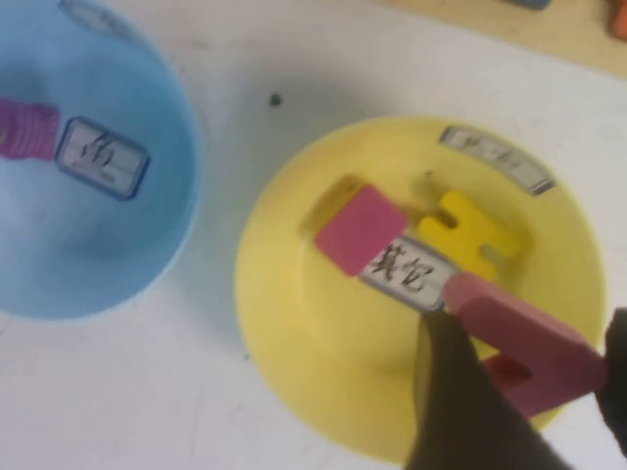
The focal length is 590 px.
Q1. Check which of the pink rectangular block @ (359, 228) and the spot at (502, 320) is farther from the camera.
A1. pink rectangular block @ (359, 228)

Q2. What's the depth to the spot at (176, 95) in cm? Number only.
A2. 22.4

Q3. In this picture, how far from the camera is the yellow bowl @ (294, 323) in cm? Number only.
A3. 23.6

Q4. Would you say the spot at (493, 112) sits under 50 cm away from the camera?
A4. yes

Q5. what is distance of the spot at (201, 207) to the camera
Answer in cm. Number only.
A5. 25.0

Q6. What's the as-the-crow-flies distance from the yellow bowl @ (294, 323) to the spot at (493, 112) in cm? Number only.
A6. 11.3

